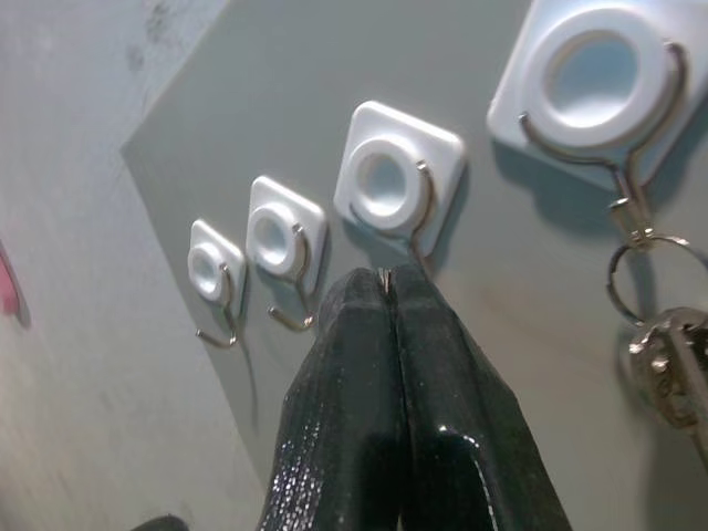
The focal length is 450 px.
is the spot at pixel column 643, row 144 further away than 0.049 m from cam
Yes.

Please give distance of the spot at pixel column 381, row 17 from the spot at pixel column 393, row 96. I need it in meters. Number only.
0.023

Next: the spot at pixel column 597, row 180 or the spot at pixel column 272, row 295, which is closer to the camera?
spot at pixel column 597, row 180

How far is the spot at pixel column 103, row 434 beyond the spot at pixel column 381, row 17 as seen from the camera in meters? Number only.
0.319

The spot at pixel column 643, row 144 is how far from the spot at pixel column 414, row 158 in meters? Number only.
0.058

